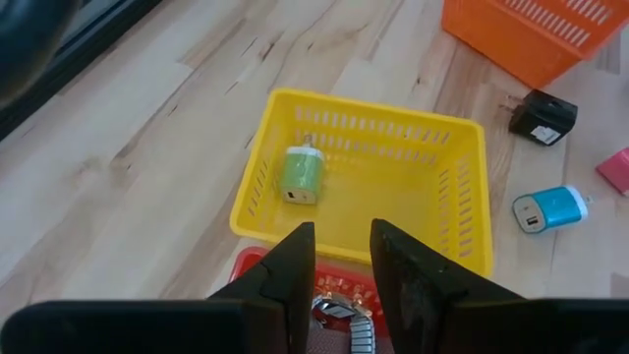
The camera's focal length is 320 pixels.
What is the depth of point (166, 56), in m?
0.320
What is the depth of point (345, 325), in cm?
19.7
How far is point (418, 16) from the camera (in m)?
0.365
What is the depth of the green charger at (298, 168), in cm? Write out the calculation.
Actual size ≈ 2.8 cm
Endpoints: (284, 167), (322, 171)
Size in pixels = √((322 - 284)² + (171 - 167)²) = 38 px
Distance from the camera = focal length · actual size / size in pixels = 320 · 2.8 / 38 = 23.6 cm
